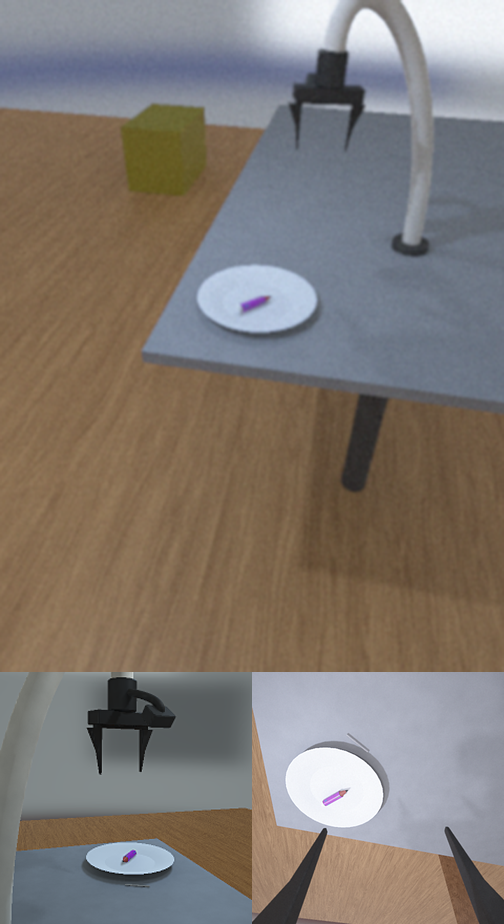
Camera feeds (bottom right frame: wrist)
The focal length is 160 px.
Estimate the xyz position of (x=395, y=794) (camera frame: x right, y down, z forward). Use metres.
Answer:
(0.047, -0.009, 0.437)

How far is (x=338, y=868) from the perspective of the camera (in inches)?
96.70

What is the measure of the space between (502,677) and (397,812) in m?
0.35

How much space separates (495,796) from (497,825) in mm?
116

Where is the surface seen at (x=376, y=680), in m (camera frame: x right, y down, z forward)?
(-0.003, -0.207, 0.291)

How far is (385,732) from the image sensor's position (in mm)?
343

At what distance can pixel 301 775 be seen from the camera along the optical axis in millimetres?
403

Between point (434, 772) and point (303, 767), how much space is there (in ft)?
1.01

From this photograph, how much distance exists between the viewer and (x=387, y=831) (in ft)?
1.72

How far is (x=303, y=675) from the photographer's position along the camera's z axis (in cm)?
29.3

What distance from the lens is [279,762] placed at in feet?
1.31

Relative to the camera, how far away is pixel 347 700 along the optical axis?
1.024 ft

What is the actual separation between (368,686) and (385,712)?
53 millimetres

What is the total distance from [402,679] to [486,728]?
0.19m

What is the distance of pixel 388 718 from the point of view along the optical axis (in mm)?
326

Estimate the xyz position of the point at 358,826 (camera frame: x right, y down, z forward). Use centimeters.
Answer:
(-6.1, 9.0, 51.8)

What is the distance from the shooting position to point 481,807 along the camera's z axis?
44.7 centimetres

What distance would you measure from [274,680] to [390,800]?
34.4cm
